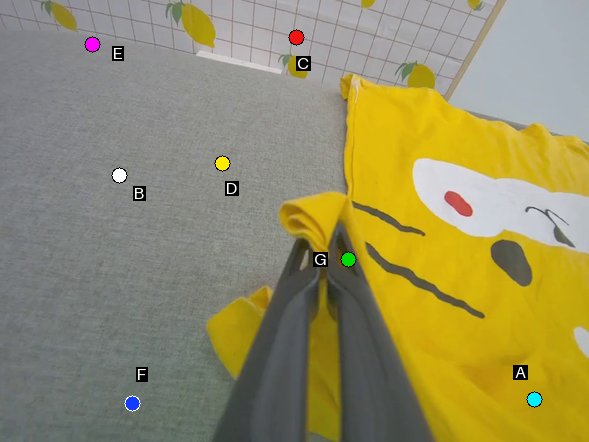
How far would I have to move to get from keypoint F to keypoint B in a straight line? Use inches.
4.9 inches
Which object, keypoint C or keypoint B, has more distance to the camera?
keypoint C
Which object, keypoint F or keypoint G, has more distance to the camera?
keypoint F
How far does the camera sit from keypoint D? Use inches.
7.9 inches
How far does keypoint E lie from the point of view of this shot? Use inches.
11.5 inches
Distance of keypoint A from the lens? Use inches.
5.1 inches
